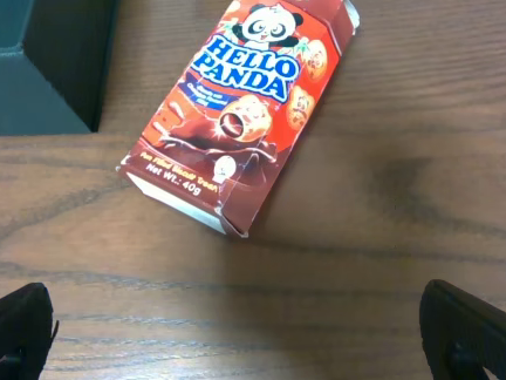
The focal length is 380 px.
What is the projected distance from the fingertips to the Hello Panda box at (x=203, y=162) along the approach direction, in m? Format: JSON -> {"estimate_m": 0.091}
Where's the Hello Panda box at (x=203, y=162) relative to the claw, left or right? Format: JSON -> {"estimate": "left"}
